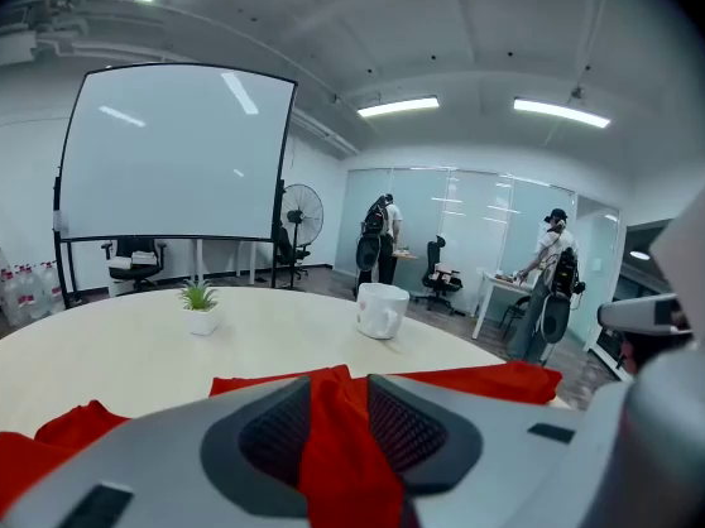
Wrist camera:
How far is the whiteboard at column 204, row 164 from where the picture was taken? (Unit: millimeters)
It's about 689 millimeters away.
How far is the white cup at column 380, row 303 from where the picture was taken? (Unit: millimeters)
It's about 317 millimeters away.
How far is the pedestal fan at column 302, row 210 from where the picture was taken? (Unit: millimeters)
It's about 2314 millimeters away.
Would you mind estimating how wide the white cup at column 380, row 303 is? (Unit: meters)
Something like 0.084 meters.
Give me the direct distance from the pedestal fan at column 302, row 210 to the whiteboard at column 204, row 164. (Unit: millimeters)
I'd say 1681 millimeters.
